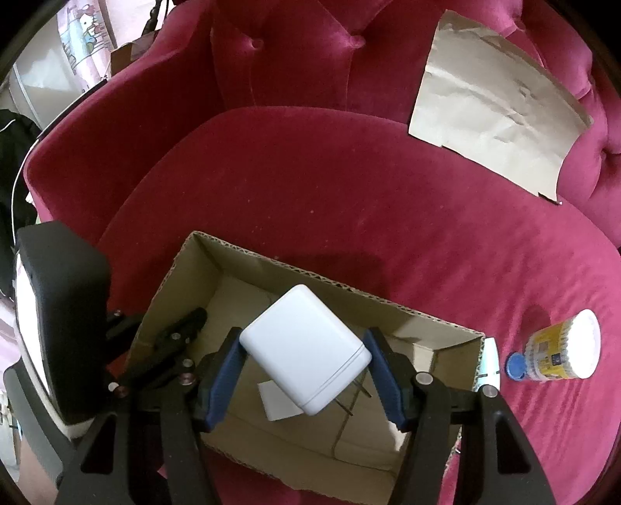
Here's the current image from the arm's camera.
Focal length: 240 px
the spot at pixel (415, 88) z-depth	26.7 cm
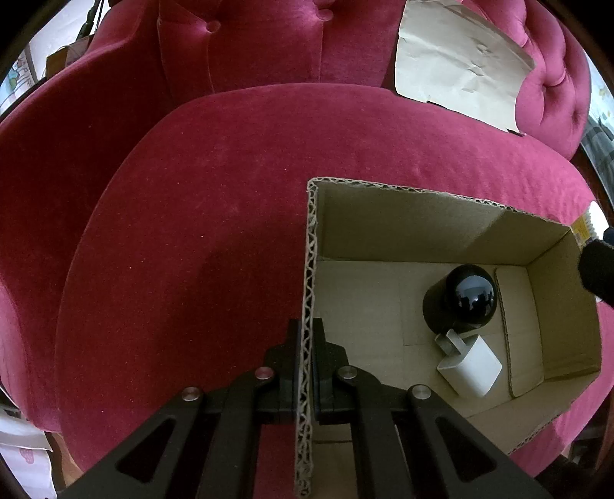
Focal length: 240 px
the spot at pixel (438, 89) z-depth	26.4 cm
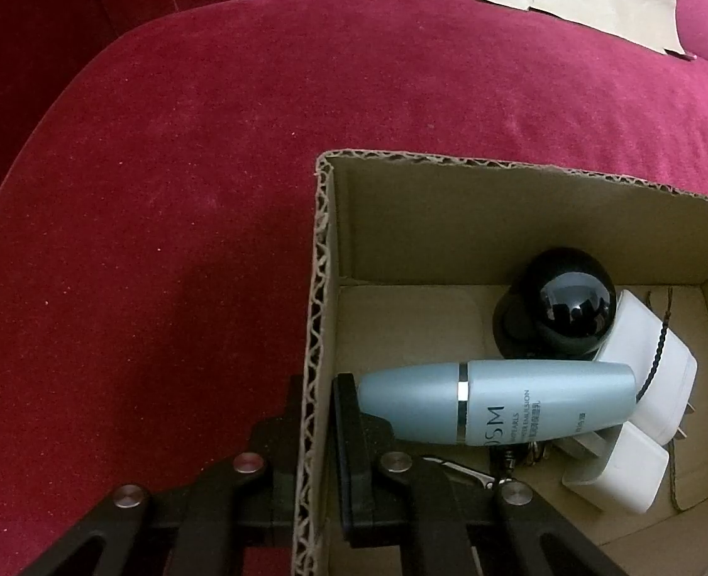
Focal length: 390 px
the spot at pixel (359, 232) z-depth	12.0 cm
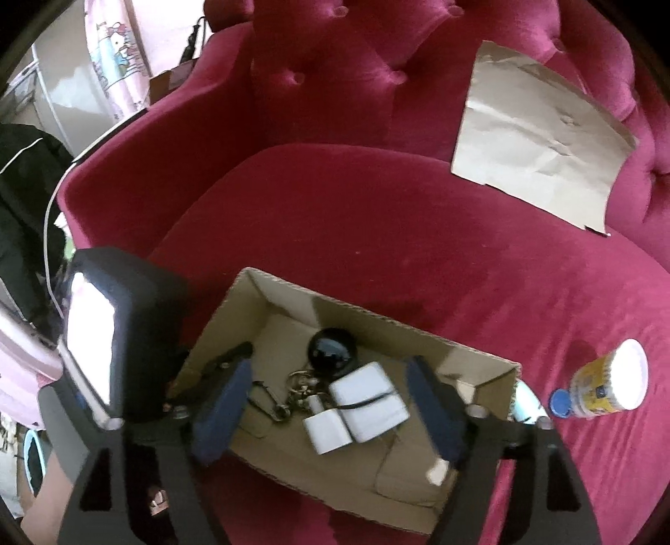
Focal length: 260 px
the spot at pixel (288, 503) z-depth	15.7 cm
